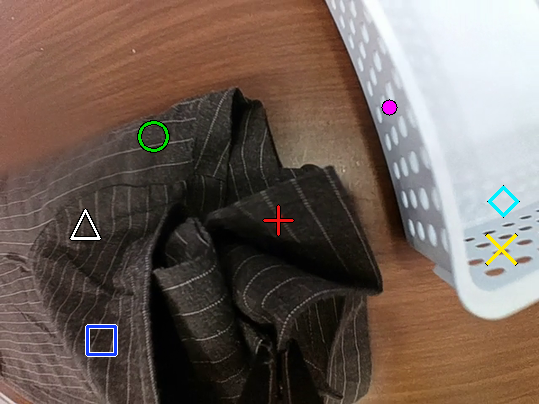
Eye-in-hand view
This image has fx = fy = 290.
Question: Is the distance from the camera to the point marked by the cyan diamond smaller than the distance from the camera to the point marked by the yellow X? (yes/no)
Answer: no

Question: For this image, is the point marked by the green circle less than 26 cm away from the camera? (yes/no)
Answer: yes

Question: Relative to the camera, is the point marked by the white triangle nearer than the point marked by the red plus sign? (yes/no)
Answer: no

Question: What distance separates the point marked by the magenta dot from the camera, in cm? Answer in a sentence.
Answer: The point marked by the magenta dot sits about 11.4 cm away.

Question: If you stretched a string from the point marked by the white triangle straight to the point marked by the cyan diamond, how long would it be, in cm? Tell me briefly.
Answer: Close to 26.8 cm.

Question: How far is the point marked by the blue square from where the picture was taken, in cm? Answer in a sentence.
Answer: I'd say 11.3 cm.

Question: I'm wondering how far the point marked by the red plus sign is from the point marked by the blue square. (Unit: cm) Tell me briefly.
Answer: Looks like 10.7 cm.

